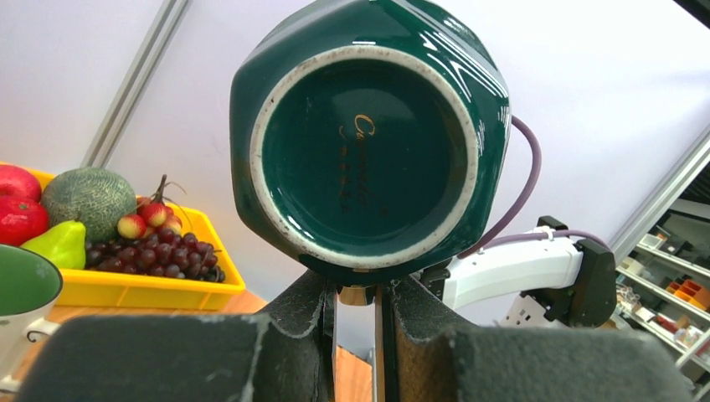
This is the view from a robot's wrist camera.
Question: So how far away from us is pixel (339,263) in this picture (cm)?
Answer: 8.4

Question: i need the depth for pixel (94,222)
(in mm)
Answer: 520

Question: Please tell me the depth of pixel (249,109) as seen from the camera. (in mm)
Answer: 81

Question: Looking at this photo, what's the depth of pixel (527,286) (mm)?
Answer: 403

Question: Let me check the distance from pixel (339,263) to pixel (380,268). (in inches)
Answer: 0.4

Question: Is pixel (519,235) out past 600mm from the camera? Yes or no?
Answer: no

